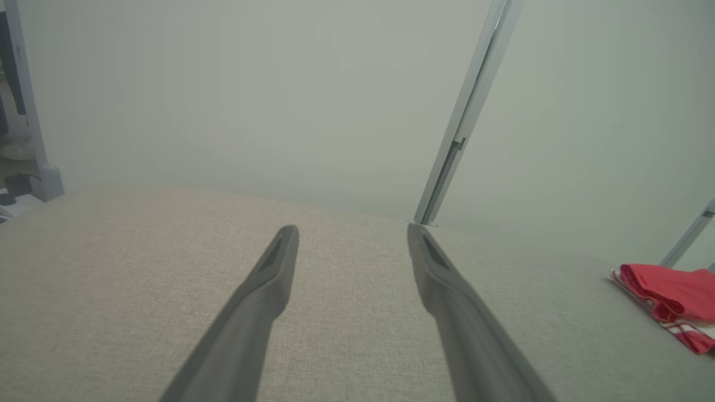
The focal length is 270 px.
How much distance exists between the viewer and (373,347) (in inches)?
9.11

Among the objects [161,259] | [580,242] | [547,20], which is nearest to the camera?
[161,259]

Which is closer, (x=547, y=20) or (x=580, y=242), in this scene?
(x=547, y=20)

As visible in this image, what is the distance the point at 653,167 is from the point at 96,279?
1.297 metres

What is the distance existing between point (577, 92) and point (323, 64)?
0.662 meters

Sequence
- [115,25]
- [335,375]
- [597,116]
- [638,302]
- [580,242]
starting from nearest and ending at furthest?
[335,375], [638,302], [115,25], [597,116], [580,242]

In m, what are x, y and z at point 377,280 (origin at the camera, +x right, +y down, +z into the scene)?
(0.022, 0.075, 0.307)

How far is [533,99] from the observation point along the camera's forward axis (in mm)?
694

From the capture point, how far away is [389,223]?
1.516ft

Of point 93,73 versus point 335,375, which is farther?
point 93,73

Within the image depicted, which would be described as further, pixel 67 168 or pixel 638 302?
pixel 67 168

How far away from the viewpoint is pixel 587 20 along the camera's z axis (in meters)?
0.617

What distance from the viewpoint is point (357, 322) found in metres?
0.250

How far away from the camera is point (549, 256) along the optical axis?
0.500m

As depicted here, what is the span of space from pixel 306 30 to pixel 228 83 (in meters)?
0.209

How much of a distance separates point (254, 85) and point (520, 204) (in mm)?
811

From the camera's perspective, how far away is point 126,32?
1.750 feet

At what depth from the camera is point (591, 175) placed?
2.614 feet

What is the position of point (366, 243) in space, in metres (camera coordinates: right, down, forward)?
(0.011, 0.040, 0.376)

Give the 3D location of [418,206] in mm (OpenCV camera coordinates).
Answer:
(174, -24, 793)

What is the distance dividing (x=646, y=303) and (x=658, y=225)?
0.787m

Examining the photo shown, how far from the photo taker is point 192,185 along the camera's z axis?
69.1 centimetres

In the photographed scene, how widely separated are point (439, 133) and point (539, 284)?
1.469 feet
